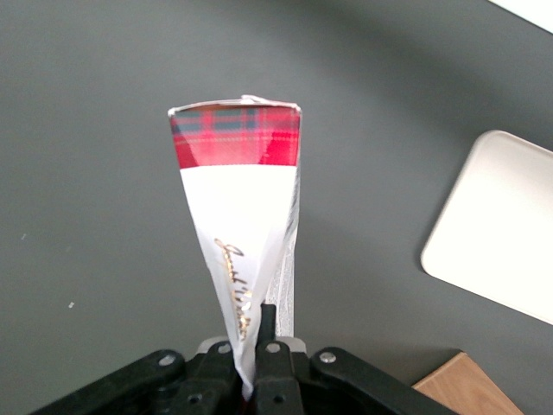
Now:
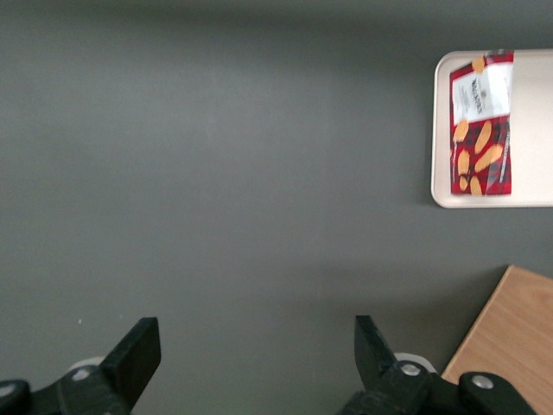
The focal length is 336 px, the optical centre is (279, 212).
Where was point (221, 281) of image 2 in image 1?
[183, 256]
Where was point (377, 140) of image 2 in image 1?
[393, 183]
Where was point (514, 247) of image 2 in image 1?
[474, 337]
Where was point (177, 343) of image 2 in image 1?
[115, 298]
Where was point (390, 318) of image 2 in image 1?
hidden
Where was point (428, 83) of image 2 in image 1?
[466, 149]
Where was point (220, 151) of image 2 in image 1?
hidden
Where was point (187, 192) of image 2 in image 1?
hidden
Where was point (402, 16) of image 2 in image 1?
[471, 72]
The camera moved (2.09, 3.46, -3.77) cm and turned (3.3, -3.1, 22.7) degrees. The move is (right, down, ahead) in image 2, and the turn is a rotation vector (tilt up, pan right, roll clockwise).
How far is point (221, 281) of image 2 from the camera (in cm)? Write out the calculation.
Same point in image 1: (183, 256)
Lens distortion: small
Corrected for the turn = (183, 256) rotated by (-3.3, 3.1, -22.7) degrees = (229, 305)
Parallax in y = 305 - 281 = 24 px
Pixels from centre = 305 - 212 = 93 px
Depth = (focal length × move down - pixels from centre × move ahead) / parallax = (336 × 3.46 - 93 × (-3.77)) / 24 = (1162.56 - (-350.61)) / 24 = 1513.17 / 24 = 63.0 cm
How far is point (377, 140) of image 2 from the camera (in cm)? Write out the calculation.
Same point in image 1: (393, 183)
Lens distortion: small
Corrected for the turn = (393, 183) rotated by (-3.3, 3.1, -22.7) degrees = (396, 156)
Parallax in x = 396 - 377 = 19 px
Pixels from centre = 396 - 279 = 117 px
Depth = (focal length × move right - pixels from centre × move ahead) / parallax = (336 × 2.09 - 117 × (-3.77)) / 19 = (702.24 - (-441.09)) / 19 = 1143.33 / 19 = 60.2 cm
